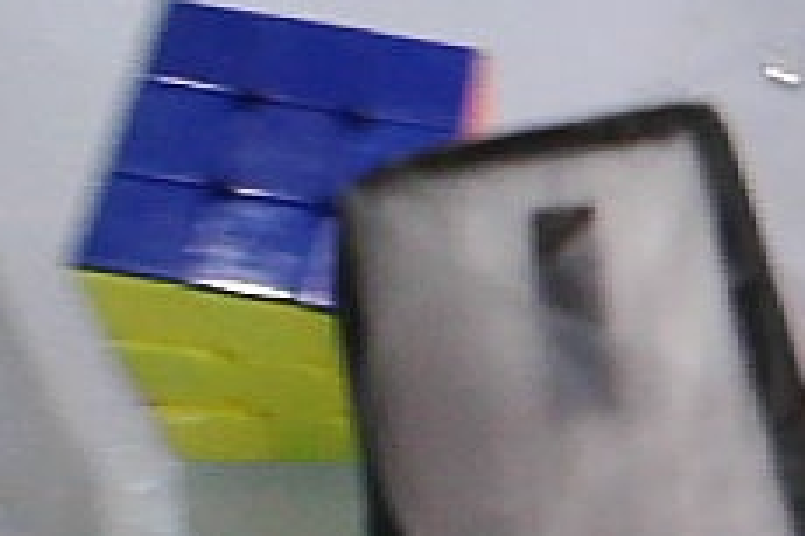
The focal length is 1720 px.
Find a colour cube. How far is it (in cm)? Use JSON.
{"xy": [260, 113], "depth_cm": 44.0}
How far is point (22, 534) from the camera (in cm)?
47.4
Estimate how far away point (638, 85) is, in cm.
56.7
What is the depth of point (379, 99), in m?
0.443
